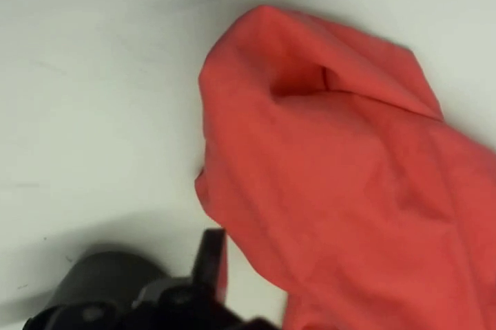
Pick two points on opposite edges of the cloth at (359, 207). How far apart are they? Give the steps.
Actual size ≈ 18.8 cm
Edge pixels: (261, 274), (465, 136)
Size in the image = √((465 - 261)² + (274 - 136)²) = 246 px
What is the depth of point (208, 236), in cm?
14.6
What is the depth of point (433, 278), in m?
0.365
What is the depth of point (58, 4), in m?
0.359
